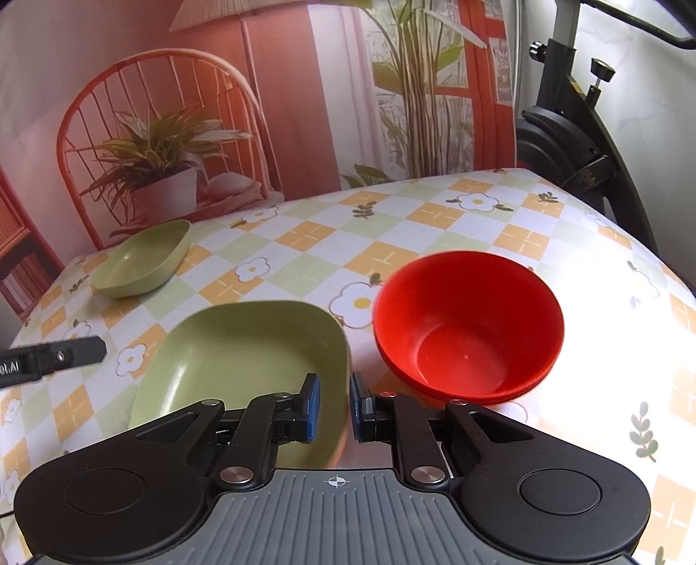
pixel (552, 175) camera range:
591 mm
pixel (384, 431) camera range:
93 mm
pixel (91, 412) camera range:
240 mm
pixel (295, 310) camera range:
205 mm
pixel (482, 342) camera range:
219 mm
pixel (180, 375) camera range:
203 mm
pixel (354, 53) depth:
448 mm
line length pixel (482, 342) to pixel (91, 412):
355 mm
